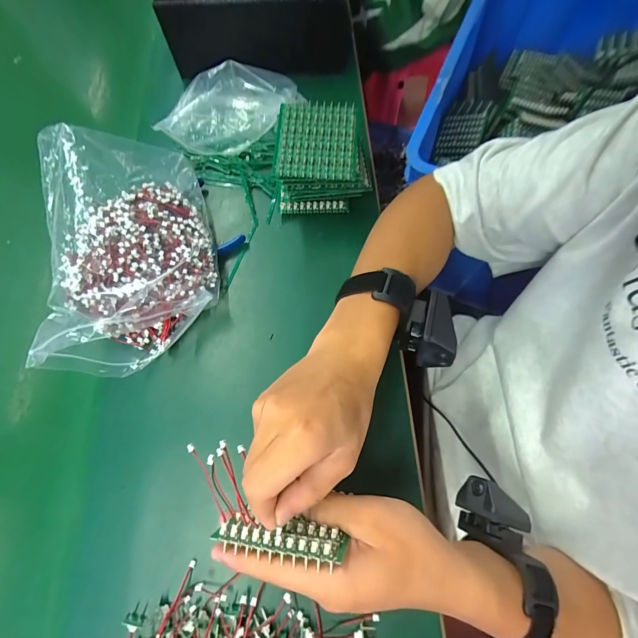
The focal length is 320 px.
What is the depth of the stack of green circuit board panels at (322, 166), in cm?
35.7
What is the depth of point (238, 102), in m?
0.359
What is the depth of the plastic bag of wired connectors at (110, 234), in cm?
32.2
